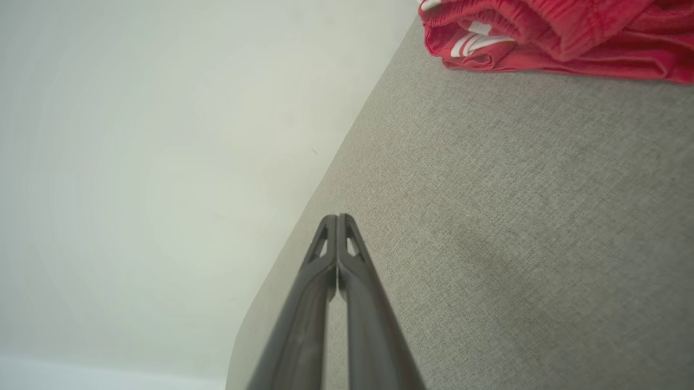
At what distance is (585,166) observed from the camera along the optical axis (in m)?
0.13

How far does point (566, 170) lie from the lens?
5.50 inches

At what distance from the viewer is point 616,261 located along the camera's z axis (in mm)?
113

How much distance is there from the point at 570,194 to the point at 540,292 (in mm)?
54

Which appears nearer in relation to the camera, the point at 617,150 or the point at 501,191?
the point at 617,150

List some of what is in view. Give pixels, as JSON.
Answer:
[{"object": "garment", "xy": [558, 32]}]

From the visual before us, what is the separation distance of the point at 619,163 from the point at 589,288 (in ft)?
0.20

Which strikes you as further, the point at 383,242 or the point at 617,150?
the point at 383,242

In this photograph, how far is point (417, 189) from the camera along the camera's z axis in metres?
0.24

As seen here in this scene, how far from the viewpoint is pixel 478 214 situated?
0.18m

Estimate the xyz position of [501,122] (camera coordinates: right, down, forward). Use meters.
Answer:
(0.108, -0.066, 0.184)

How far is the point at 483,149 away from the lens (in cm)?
19.0

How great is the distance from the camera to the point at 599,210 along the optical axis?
12.3 centimetres

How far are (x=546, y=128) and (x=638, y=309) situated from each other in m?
0.10

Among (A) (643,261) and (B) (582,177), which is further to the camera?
(B) (582,177)

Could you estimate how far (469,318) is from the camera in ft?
0.53

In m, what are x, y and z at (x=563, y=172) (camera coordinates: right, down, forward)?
(0.117, -0.023, 0.141)
